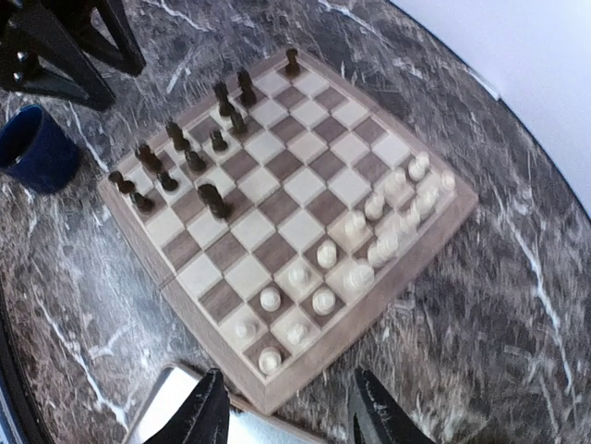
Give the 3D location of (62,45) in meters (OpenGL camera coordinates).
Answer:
(-0.119, 0.093, -0.120)

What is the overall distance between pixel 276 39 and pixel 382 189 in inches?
10.59

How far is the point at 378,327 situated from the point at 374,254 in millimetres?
70

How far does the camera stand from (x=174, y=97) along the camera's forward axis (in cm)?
36.4

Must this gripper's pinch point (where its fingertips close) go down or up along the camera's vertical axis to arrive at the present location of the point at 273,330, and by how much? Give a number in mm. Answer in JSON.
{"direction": "down", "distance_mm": 36}

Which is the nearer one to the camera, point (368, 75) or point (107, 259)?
point (107, 259)

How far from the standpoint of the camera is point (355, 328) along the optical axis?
0.247 m

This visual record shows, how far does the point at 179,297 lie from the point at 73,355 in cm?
15.5

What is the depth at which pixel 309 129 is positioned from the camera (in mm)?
309

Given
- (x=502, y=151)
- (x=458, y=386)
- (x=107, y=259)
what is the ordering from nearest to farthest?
(x=458, y=386) → (x=107, y=259) → (x=502, y=151)

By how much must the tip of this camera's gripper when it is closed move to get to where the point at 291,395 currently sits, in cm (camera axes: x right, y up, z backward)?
(0.3, -8.8, -13.7)

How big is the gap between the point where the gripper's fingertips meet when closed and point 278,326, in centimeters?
15.9

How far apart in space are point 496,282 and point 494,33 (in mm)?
330

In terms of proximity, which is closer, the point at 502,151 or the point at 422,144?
the point at 422,144

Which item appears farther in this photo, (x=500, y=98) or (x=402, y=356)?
(x=500, y=98)

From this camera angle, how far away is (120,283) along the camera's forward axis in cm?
28.9

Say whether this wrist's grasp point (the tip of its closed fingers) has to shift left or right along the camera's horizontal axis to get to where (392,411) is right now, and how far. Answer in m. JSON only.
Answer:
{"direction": "right", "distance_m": 0.026}

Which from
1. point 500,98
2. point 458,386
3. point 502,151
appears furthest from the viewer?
point 500,98

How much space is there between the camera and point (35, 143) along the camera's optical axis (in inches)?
10.05

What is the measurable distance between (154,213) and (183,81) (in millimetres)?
196

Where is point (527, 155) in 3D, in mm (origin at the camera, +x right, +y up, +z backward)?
(313, 87, -324)

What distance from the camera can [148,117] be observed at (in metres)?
0.356

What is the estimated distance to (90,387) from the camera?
25.4 cm

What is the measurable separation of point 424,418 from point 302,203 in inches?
9.25

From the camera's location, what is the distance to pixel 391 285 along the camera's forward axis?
258 millimetres

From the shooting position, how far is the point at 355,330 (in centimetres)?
24.7

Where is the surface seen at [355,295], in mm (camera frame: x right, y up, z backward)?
(58, -61, -256)
